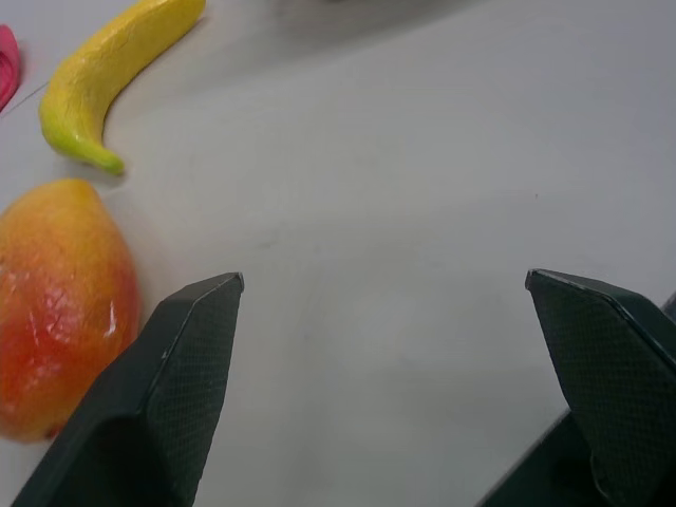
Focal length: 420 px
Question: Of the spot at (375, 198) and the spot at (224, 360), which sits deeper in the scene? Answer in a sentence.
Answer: The spot at (375, 198) is more distant.

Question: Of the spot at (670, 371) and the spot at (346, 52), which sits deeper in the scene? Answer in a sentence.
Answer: The spot at (346, 52) is more distant.

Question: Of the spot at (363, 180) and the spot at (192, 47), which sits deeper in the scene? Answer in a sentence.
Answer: The spot at (192, 47) is more distant.

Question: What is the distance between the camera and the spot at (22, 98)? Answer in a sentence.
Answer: The depth is 29.8cm.

